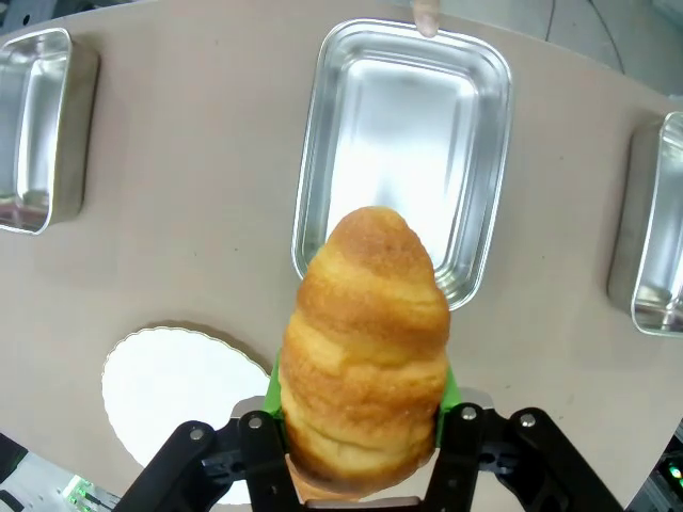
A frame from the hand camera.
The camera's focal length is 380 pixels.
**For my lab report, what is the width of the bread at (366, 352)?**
4.6 centimetres

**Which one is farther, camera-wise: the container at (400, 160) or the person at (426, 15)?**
the container

